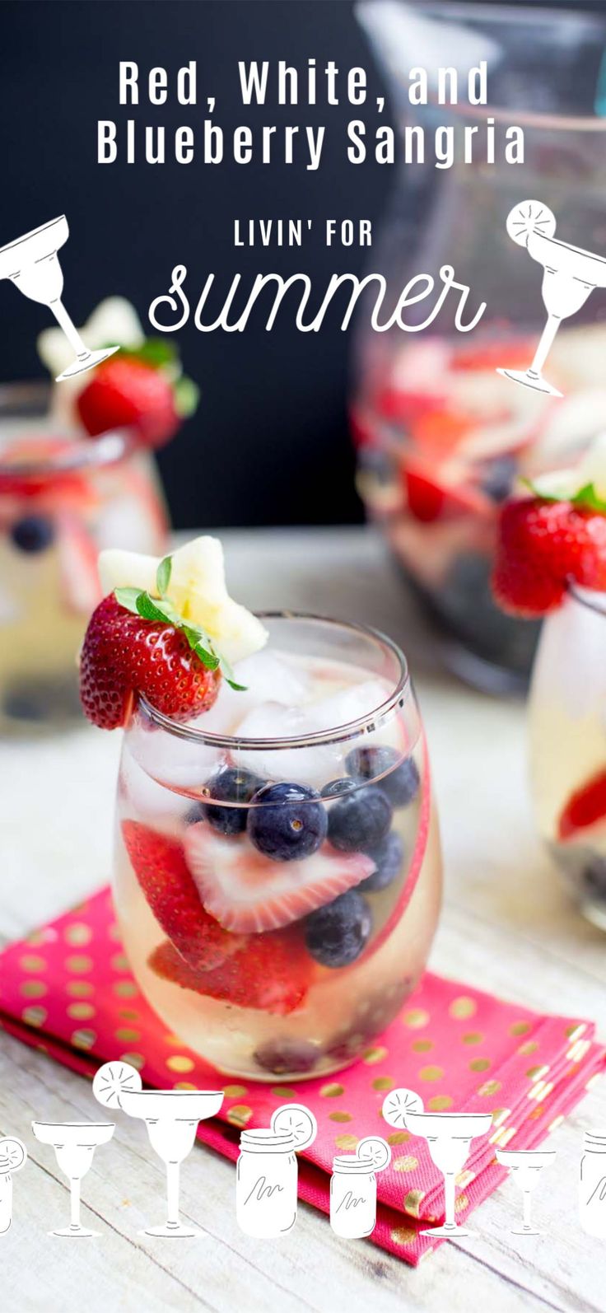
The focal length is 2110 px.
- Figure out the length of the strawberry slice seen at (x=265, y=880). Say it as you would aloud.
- Four centimetres.
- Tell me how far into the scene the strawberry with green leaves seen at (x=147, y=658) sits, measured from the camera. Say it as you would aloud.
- Fifty-two centimetres.
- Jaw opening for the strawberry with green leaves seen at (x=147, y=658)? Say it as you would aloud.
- Four centimetres.
